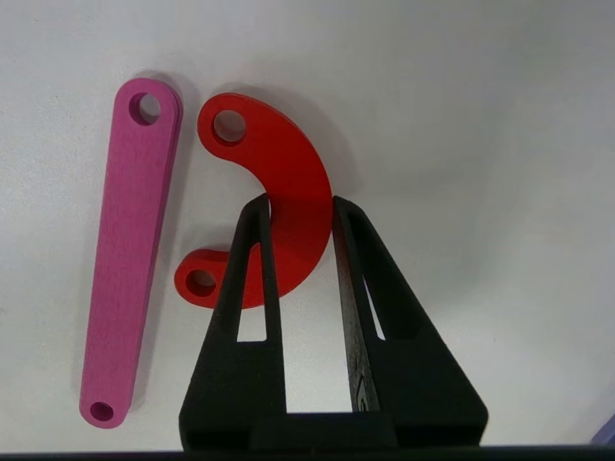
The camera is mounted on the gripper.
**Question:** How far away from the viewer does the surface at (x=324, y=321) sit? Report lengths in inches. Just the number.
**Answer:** 5.7

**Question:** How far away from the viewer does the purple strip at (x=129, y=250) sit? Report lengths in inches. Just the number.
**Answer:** 5.1

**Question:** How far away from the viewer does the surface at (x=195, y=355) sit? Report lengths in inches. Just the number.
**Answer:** 5.8

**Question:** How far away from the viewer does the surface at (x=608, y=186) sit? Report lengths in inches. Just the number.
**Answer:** 5.2

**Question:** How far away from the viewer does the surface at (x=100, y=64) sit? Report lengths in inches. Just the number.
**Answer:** 4.6

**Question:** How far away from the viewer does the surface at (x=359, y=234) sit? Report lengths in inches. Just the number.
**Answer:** 4.4

